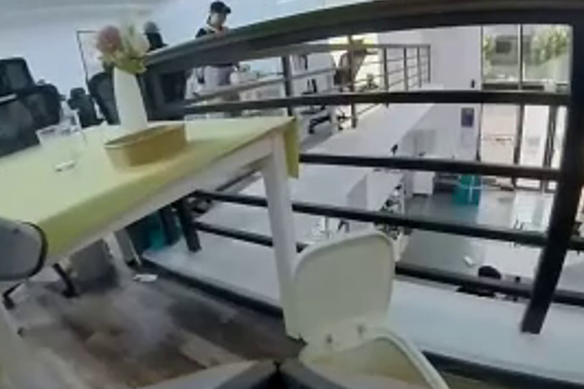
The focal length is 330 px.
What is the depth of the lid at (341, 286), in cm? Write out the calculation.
Physical span ≈ 18.6 cm
Edges: (293, 300), (395, 271)
Apparent span = √((395 − 293)² + (300 − 271)²) = 106 px
Depth = focal length × physical span / apparent span = 330 × 18.6 / 106 = 57.9 cm
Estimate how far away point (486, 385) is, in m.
0.788
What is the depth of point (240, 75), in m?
3.189
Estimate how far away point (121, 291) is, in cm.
153.4
